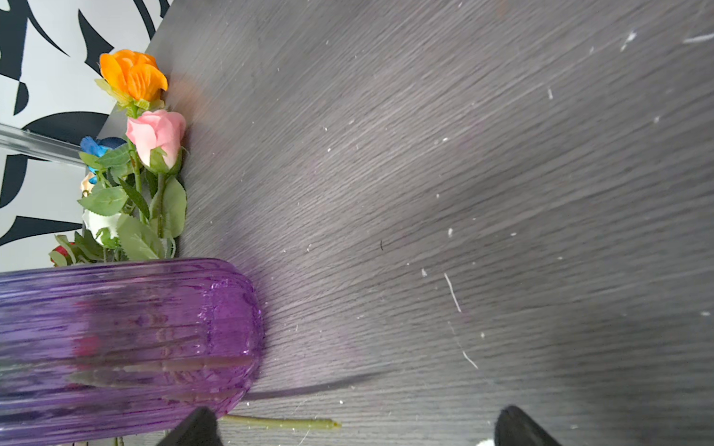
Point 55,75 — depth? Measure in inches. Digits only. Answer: 21.8
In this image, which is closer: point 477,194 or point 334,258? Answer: point 477,194
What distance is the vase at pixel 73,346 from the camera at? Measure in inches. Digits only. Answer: 6.2
